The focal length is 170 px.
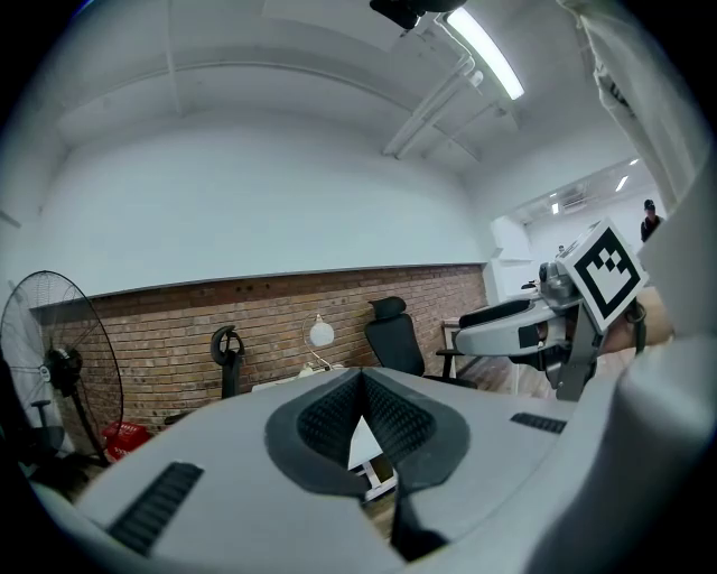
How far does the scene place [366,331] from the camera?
1.103m

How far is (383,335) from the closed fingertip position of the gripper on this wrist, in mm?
1100

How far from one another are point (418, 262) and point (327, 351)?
1105mm

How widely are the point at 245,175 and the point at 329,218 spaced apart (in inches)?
27.07

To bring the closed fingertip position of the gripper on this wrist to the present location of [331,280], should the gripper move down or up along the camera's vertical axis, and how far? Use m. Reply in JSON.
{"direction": "up", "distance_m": 0.098}

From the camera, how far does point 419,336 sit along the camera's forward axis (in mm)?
1579

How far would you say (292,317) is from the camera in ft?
3.566

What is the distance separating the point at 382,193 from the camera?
1.466 metres

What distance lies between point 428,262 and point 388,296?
0.553 meters

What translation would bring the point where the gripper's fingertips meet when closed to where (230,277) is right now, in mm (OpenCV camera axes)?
(-762, -107, 722)

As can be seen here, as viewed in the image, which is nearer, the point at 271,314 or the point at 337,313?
the point at 271,314

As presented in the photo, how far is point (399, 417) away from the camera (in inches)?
2.81

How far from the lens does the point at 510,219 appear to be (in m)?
3.442

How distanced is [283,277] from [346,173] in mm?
1036

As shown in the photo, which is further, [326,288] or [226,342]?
[326,288]

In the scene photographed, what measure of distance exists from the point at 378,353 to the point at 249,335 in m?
0.844

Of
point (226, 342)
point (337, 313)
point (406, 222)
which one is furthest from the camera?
point (406, 222)

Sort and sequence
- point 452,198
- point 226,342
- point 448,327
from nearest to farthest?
point 226,342
point 448,327
point 452,198

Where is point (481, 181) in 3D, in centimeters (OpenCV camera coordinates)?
(201.3, -177.8, 221.0)

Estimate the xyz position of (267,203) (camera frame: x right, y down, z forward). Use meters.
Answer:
(-0.626, -0.557, 0.976)

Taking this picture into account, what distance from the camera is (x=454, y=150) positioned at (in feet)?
6.283

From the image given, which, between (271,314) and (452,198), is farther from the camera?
(452,198)

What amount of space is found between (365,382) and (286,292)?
112.0 centimetres

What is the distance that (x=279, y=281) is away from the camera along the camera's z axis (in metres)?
1.081

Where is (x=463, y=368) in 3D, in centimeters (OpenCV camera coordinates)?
(132.8, 106.2, 188.2)

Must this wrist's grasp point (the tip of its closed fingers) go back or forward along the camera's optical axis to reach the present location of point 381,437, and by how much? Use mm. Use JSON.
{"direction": "back", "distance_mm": 30}

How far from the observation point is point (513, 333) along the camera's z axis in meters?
0.110
